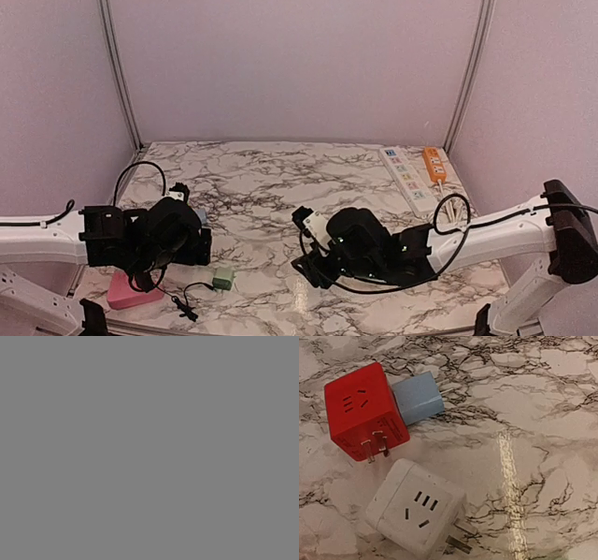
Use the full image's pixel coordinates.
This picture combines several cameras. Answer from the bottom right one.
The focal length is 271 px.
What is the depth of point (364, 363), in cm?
29.7
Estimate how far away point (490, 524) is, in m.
0.228
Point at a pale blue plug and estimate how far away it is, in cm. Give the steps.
Position in the image: (417, 396)
Opposite edges: (411, 378), (426, 418)
Span in pixels = sqrt((426 - 411)^2 + (418 - 378)^2) = 43 px
True span ≈ 4.2 cm
Distance from the camera = focal length * true span / span in pixels = 271 * 4.2 / 43 = 26.5 cm
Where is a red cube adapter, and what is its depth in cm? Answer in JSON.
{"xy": [366, 410], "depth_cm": 20.3}
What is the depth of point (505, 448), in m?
0.255
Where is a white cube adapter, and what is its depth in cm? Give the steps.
Position in the image: (414, 507)
Opposite edges: (407, 549), (445, 479)
Span in pixels = sqrt((445 - 407)^2 + (549 - 479)^2) = 80 px
True span ≈ 5.5 cm
Distance from the camera = focal length * true span / span in pixels = 271 * 5.5 / 80 = 18.6 cm
